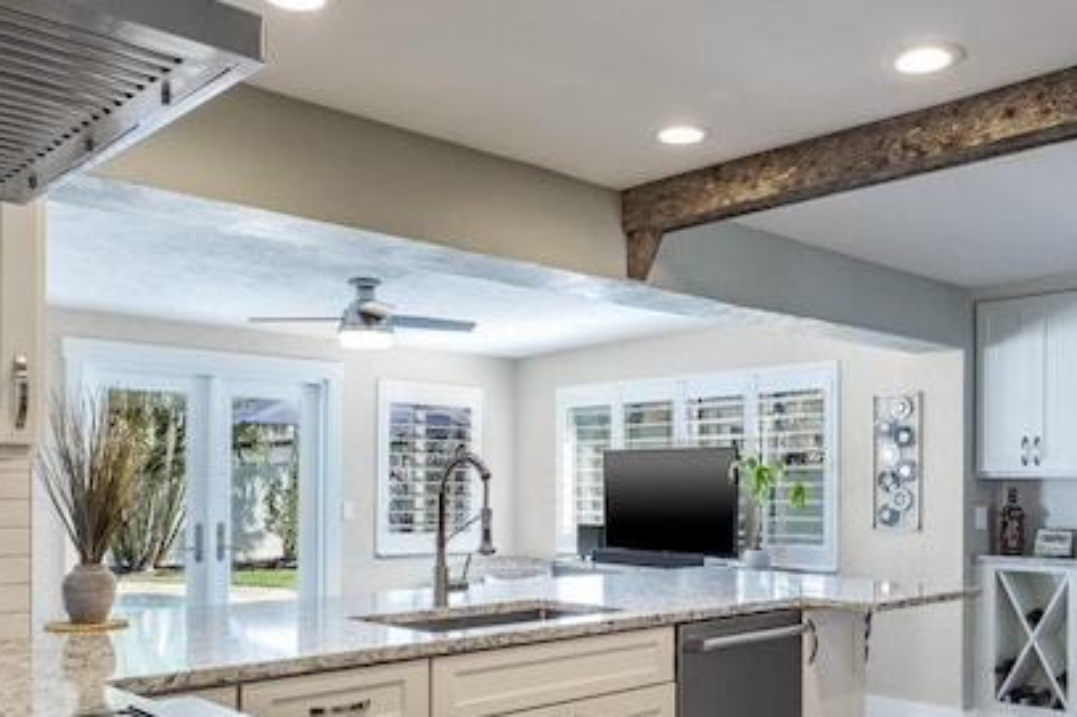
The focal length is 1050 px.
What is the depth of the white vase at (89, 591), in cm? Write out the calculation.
Edges: (89, 563), (89, 626)
Physical size ≈ 14.8 cm
Size in the image = 626 - 563 = 63 px
Depth = focal length × physical size / size in the image = 1050 × 14.8 / 63 = 246.7 cm
